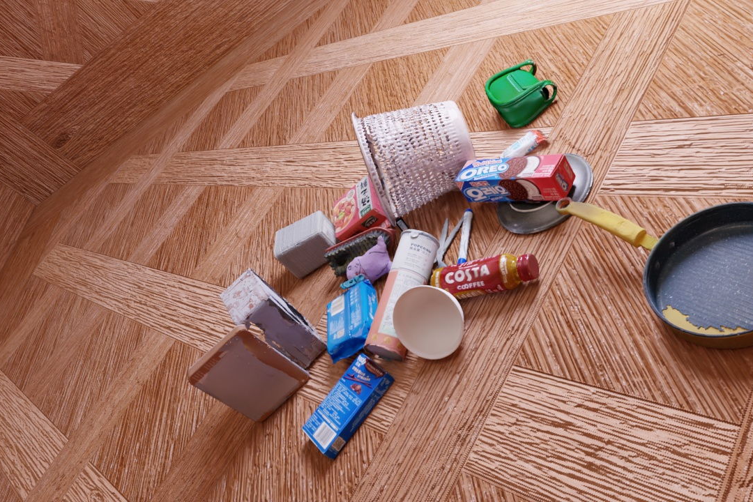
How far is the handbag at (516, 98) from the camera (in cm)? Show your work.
Opposite edges: (503, 119), (551, 80)
Real size ~ 12.2 cm
Size in pixels = sqrt((551 - 503)**2 + (119 - 80)**2) = 62 px
Focal length ~ 640 px
Distance from the camera = focal length * real size / size in pixels = 640 * 12.2 / 62 = 125.9 cm
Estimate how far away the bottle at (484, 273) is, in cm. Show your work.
Opposite edges: (429, 283), (538, 263)
Real size ~ 17.4 cm
Size in pixels = sqrt((538 - 429)**2 + (283 - 263)**2) = 111 px
Distance from the camera = focal length * real size / size in pixels = 640 * 17.4 / 111 = 100.3 cm
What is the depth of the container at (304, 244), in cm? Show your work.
Opposite edges: (277, 260), (333, 224)
Real size ~ 14.0 cm
Size in pixels = sqrt((333 - 277)**2 + (260 - 224)**2) = 67 px
Distance from the camera = focal length * real size / size in pixels = 640 * 14.0 / 67 = 133.7 cm
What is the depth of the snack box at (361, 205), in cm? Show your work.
Opposite edges: (335, 237), (390, 220)
Real size ~ 11.9 cm
Size in pixels = sqrt((390 - 335)**2 + (237 - 220)**2) = 58 px
Distance from the camera = focal length * real size / size in pixels = 640 * 11.9 / 58 = 131.3 cm
